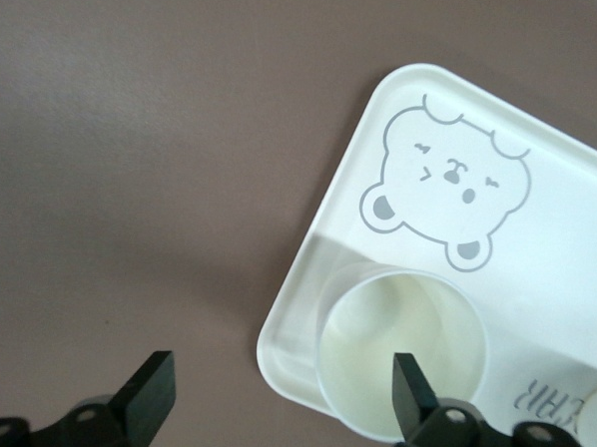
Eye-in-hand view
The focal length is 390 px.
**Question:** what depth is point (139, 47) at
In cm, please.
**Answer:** 23 cm

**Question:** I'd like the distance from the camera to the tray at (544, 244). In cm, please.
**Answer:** 25 cm

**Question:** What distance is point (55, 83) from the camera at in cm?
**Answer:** 23 cm

